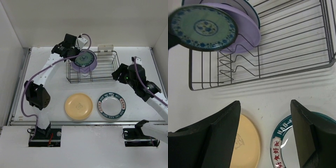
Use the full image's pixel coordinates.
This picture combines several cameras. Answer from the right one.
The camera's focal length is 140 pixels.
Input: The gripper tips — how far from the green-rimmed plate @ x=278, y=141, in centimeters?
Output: Close to 24.5 cm.
